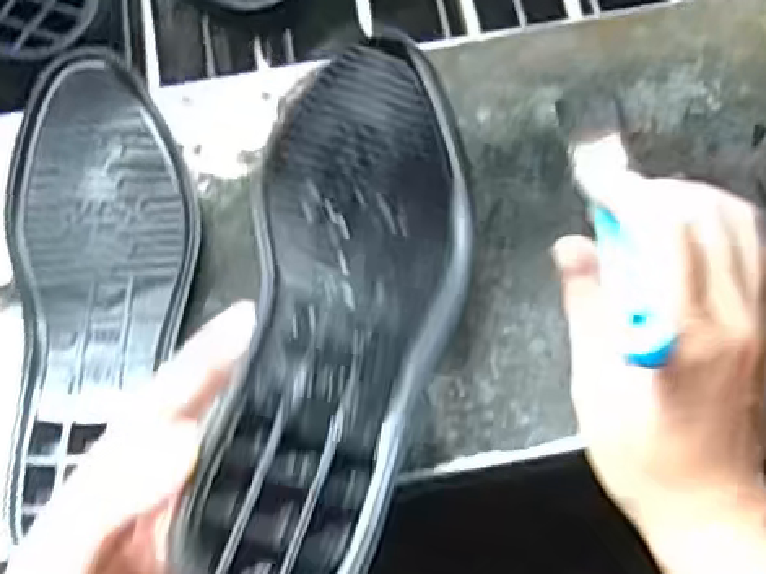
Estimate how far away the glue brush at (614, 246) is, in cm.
39.6
